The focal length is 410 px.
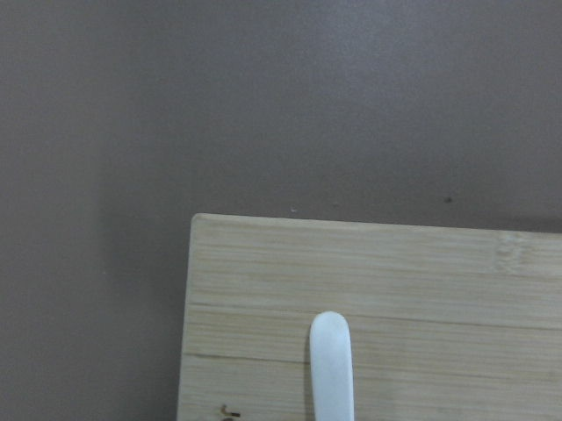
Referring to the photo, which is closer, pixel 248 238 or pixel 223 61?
pixel 248 238

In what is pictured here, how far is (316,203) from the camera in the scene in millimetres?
202

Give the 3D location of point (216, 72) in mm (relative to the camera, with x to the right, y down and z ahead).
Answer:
(-33, -70, 207)

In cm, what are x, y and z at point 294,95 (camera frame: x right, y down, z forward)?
(0.6, -5.8, 20.5)

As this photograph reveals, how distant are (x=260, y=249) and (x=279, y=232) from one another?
12mm

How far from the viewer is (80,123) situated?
0.209 m

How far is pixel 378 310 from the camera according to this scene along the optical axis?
0.598 ft

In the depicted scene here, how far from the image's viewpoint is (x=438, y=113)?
0.202 m

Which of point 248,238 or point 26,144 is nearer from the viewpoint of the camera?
point 248,238

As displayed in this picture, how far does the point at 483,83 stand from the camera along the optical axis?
0.201 m

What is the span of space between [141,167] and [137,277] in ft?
0.182

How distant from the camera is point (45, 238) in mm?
207

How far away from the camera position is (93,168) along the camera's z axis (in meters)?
0.208

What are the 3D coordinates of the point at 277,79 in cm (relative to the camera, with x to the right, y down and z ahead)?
(-0.2, -6.6, 20.6)

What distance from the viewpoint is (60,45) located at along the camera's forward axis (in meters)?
0.211

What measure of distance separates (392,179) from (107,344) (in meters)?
0.165

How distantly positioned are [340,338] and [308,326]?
0.015 m

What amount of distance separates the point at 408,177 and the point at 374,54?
0.064 m

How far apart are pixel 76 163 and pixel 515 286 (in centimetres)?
21.9

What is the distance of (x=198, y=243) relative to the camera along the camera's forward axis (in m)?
0.188
